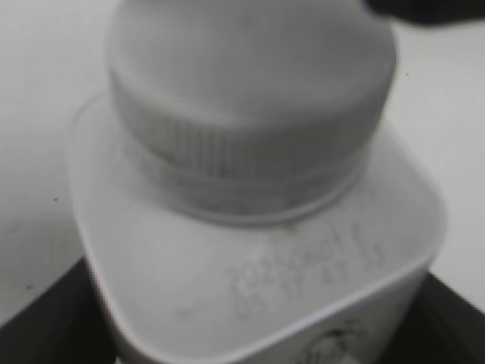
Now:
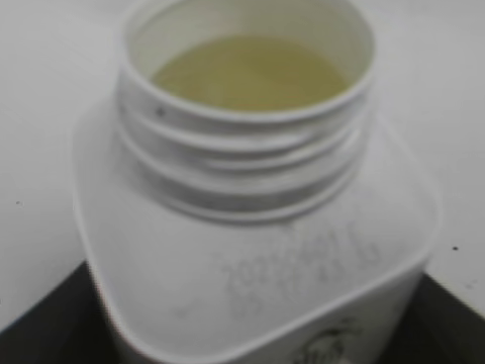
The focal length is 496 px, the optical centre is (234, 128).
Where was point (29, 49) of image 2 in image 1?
out of view
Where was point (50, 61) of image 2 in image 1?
out of view
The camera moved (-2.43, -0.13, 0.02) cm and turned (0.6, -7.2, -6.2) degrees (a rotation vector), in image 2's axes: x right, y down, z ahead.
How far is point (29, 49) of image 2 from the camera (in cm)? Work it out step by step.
Same point in image 1: out of view, so can't triangulate
Depth ≈ 22.9 cm
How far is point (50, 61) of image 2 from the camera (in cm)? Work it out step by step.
Same point in image 1: out of view, so can't triangulate
Depth ≈ 22.3 cm
